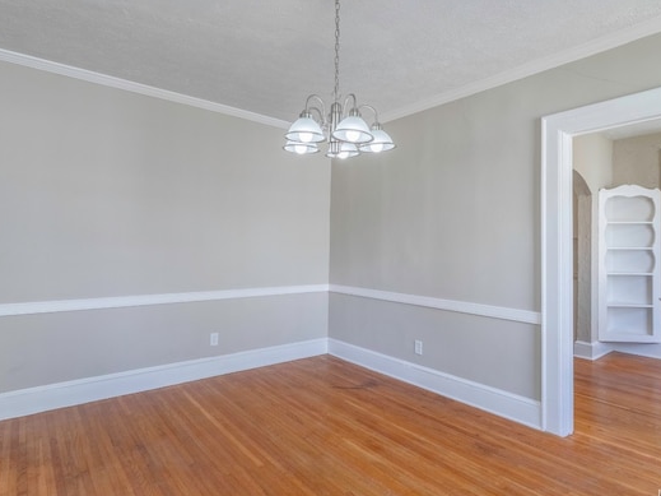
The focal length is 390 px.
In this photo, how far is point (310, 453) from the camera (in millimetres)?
2521

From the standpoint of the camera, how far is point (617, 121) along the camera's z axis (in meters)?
2.48

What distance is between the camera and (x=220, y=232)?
12.9 feet

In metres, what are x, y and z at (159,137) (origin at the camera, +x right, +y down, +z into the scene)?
(-1.56, -1.02, 3.53)

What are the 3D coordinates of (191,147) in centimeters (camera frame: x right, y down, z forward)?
(-134, -97, 372)

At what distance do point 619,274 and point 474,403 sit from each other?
2.97 meters

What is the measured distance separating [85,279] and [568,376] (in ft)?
12.5

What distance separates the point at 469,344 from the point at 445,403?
0.54m

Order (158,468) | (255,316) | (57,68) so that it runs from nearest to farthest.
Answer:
(158,468) → (57,68) → (255,316)

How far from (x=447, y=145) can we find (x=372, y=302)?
179 centimetres

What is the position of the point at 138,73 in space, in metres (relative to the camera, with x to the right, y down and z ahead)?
(-1.57, -1.43, 3.14)

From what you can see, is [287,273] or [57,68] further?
[287,273]

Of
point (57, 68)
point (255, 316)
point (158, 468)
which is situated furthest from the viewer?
point (255, 316)

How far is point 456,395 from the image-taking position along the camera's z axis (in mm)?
3375

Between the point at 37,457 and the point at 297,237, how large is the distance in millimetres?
2886

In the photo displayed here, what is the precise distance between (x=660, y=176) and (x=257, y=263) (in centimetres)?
487

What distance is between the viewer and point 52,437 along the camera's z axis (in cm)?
266

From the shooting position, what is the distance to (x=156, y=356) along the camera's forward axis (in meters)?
3.58

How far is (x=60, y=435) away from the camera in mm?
2691

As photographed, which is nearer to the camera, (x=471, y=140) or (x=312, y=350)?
(x=471, y=140)

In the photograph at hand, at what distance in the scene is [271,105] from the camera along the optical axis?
150 inches

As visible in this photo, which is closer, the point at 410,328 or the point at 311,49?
the point at 311,49

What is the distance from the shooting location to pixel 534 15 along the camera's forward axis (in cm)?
228
